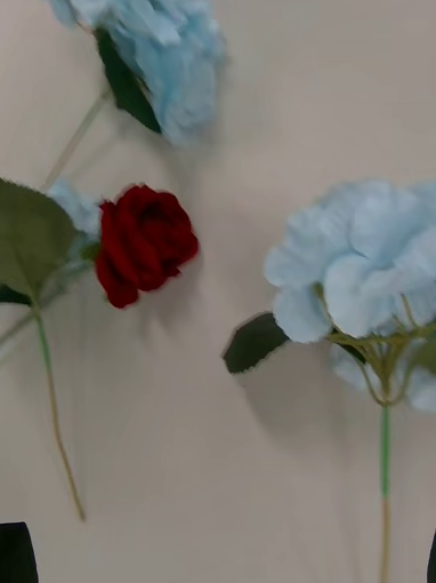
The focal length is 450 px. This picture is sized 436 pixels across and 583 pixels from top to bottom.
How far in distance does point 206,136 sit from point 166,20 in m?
0.089

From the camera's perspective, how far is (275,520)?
0.970 ft

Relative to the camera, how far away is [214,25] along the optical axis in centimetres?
35.5

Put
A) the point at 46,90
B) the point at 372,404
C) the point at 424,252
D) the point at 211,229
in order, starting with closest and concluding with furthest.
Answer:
the point at 424,252 < the point at 372,404 < the point at 211,229 < the point at 46,90

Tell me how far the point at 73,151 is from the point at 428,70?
32.6 cm

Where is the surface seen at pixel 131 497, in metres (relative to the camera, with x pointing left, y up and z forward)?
(0.070, -0.167, 0.355)

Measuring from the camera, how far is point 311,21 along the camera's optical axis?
0.348 m

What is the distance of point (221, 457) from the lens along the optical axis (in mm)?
323

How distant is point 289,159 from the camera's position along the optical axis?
1.106ft

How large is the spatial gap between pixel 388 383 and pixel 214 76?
0.285m

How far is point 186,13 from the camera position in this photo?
335mm

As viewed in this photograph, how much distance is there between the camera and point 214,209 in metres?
0.363

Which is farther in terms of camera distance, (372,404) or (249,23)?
(249,23)

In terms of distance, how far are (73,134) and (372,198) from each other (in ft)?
1.204

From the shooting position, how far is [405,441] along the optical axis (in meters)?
0.266

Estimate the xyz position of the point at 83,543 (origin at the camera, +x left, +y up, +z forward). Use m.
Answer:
(0.115, -0.216, 0.372)

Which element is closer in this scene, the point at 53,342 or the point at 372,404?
the point at 372,404
